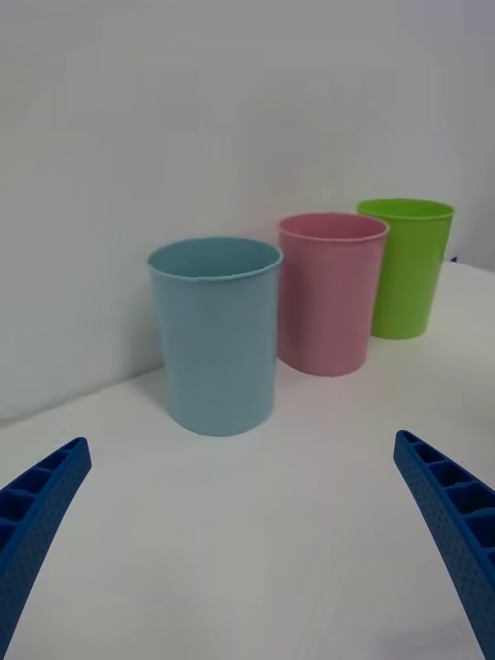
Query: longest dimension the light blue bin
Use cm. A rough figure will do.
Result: Roughly 27 centimetres.
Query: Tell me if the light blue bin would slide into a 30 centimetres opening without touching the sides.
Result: Yes
